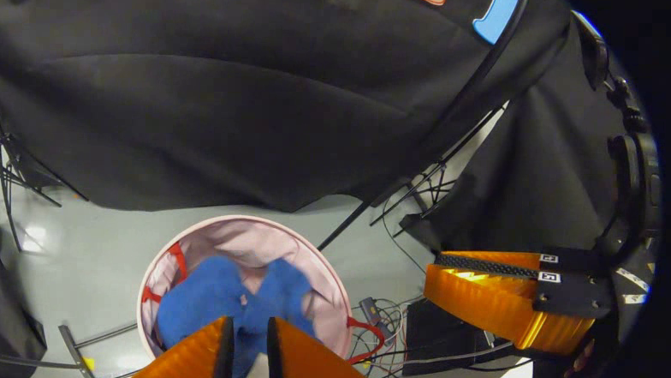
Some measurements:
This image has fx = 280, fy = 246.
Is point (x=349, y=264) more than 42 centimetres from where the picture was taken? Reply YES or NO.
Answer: YES.
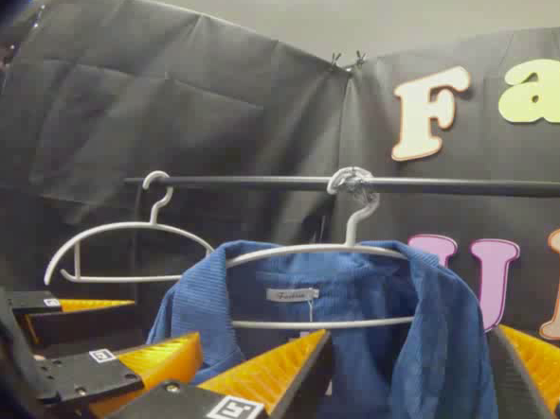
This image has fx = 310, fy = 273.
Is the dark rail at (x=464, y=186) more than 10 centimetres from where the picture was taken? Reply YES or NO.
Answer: YES.
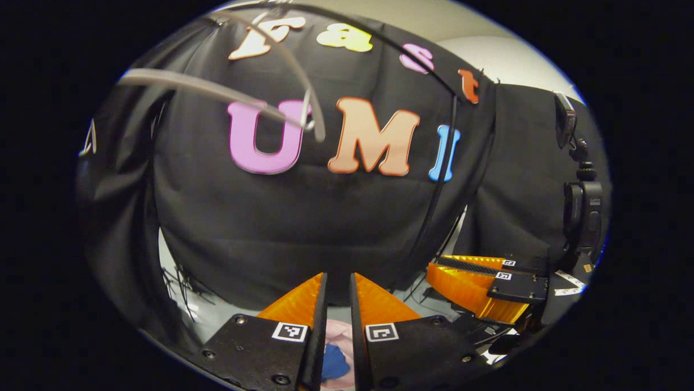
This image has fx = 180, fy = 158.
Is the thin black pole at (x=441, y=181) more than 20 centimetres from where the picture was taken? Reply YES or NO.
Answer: YES.
